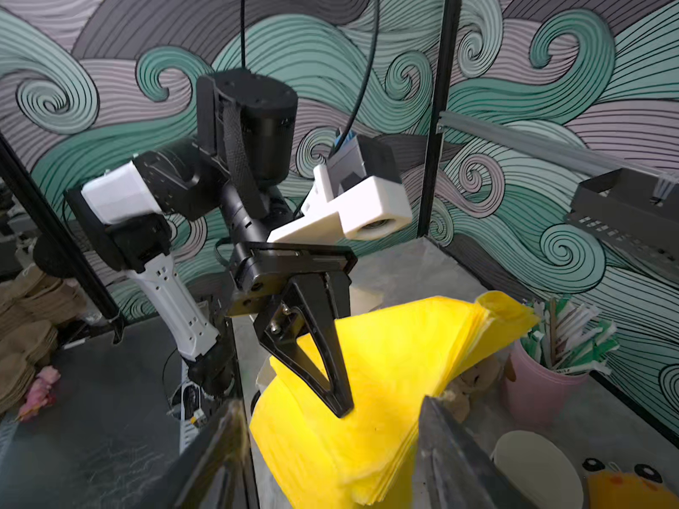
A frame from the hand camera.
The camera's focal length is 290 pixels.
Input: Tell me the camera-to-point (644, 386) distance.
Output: 594 mm, roughly.
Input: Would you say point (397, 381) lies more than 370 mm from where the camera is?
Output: No
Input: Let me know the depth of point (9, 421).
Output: Around 601 mm.
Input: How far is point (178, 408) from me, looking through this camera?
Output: I'd say 609 mm.
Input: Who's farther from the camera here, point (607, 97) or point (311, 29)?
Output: That's point (311, 29).
